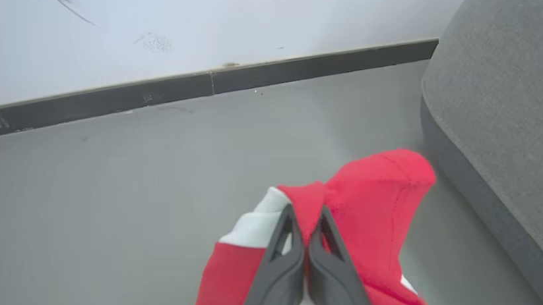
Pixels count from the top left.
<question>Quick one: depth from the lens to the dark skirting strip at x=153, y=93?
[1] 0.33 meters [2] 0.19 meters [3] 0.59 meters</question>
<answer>3</answer>
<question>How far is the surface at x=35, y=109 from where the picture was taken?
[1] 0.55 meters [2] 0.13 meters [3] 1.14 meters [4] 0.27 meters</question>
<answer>1</answer>
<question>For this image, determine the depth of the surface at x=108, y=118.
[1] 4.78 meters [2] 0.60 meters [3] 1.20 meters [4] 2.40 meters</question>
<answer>2</answer>
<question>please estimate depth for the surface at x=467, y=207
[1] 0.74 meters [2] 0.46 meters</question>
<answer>2</answer>
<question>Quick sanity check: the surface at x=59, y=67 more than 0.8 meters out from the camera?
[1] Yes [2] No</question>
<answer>2</answer>
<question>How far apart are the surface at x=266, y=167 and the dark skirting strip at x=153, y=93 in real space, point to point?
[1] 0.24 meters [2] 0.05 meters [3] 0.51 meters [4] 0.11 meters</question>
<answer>1</answer>
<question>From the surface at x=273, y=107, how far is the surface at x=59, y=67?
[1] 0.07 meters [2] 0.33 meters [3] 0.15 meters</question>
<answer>2</answer>
